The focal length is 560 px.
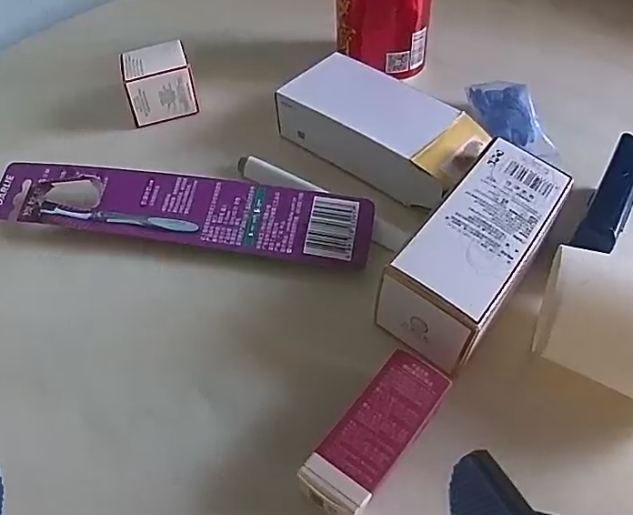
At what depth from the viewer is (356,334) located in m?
0.266

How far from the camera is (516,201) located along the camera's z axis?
253 mm

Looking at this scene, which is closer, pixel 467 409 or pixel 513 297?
pixel 467 409

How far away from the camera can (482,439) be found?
0.235 meters

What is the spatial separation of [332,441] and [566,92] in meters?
0.328

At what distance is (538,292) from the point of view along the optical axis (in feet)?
0.925

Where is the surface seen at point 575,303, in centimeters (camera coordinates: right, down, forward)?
(11.1, 1.7, 22.1)

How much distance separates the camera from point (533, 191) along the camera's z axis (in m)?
0.257

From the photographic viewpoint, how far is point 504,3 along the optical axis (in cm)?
47.3

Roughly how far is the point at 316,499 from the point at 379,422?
4.0 cm

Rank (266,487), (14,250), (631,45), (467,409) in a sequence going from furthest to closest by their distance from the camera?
(631,45) → (14,250) → (467,409) → (266,487)

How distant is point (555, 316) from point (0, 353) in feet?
0.888

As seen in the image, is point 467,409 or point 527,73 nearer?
point 467,409

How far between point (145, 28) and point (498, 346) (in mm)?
379

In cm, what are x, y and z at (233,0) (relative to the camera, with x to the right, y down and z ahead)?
(-6.7, -23.3, 46.5)

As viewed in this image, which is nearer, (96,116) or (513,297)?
(513,297)

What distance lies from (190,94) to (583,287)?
26.3 cm

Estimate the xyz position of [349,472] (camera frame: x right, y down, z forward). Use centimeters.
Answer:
(1.4, 8.0, 19.9)

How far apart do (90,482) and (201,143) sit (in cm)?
21.7

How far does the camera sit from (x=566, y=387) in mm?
250

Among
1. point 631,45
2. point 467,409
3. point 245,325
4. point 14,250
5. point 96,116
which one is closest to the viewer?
point 467,409

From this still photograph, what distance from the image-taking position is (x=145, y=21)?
44.9cm

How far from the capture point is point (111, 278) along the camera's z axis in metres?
0.285
